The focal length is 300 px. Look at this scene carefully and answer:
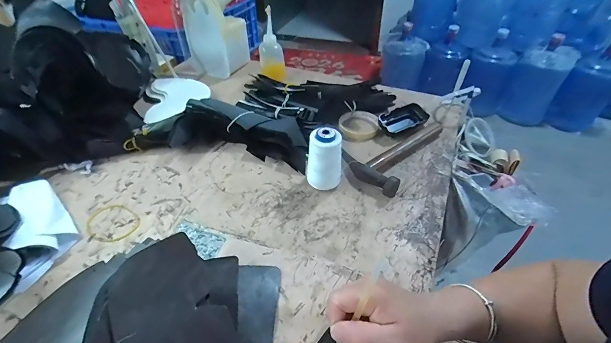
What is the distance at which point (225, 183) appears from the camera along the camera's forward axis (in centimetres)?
52.5

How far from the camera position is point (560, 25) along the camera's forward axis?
4.276 ft

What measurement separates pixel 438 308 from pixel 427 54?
1.733m

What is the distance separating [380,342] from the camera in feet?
0.850

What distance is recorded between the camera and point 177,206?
1.609ft

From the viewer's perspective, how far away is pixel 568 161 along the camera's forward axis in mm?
1285

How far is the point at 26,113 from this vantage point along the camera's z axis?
0.506 metres

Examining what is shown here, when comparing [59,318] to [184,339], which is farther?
[59,318]

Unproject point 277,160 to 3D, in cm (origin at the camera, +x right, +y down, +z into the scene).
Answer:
(-5.2, -1.9, 55.1)

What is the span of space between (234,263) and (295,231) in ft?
0.367

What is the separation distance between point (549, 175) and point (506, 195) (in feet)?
2.869

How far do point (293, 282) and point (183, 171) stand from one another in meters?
0.305

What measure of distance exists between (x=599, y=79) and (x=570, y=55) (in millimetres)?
217

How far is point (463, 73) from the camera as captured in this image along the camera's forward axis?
0.587 m

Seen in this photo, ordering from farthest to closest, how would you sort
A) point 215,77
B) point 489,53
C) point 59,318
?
point 489,53
point 215,77
point 59,318

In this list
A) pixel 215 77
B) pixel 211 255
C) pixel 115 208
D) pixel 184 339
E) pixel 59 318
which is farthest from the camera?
pixel 215 77

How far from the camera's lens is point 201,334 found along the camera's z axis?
291 millimetres

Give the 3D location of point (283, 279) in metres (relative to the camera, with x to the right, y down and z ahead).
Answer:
(-0.028, 0.133, 0.372)

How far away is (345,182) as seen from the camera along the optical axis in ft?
1.694

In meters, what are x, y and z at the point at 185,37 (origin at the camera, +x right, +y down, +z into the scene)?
(-0.312, -0.349, 0.784)

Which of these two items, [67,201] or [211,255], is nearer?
[211,255]

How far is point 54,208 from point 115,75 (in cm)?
29.9

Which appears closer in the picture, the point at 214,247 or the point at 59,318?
the point at 59,318
